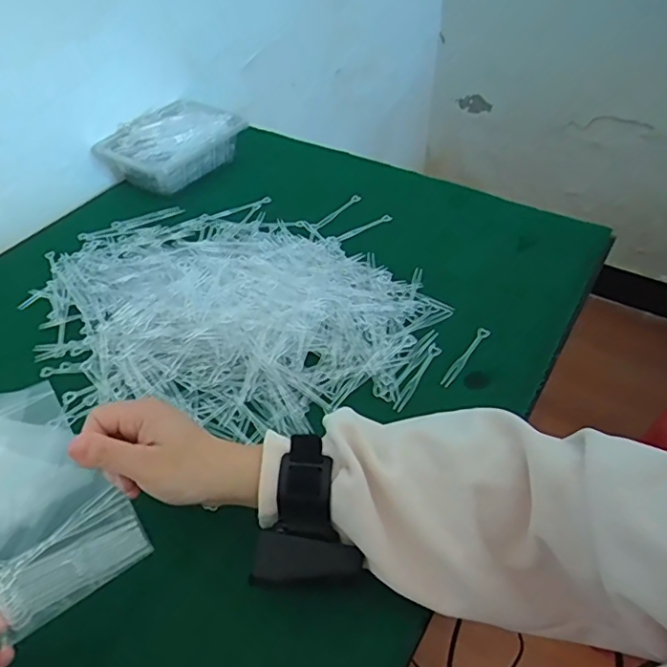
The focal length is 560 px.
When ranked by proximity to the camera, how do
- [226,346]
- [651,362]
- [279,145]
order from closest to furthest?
[226,346], [279,145], [651,362]

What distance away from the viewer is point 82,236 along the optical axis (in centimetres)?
67.7

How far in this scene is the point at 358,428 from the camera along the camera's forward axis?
39.4 centimetres

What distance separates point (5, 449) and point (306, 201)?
0.515 metres

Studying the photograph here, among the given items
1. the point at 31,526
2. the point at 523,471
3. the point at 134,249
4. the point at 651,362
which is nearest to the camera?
the point at 523,471

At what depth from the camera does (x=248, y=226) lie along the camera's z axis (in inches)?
26.64

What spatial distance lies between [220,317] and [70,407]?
15.5 cm

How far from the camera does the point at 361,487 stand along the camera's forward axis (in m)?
0.360

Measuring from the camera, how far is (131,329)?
0.533 metres

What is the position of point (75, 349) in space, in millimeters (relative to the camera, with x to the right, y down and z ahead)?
(-249, 15, 535)

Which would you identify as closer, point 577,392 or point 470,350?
point 470,350

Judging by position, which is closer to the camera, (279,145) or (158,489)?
(158,489)

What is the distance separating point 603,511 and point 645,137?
4.416ft

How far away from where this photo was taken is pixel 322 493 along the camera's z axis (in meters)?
0.373

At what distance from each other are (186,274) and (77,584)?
309 mm

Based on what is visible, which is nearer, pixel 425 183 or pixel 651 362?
pixel 425 183

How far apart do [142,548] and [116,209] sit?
48.3cm

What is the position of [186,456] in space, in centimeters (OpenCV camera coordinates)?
(-9.8, 8.2, 37.0)

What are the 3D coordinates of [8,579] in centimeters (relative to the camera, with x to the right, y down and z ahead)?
(-19.4, 14.6, 33.1)

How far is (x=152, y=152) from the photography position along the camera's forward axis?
70.6cm

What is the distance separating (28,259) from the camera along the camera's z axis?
649mm

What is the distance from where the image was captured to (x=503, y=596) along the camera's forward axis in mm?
361

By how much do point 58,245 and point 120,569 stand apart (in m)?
0.437
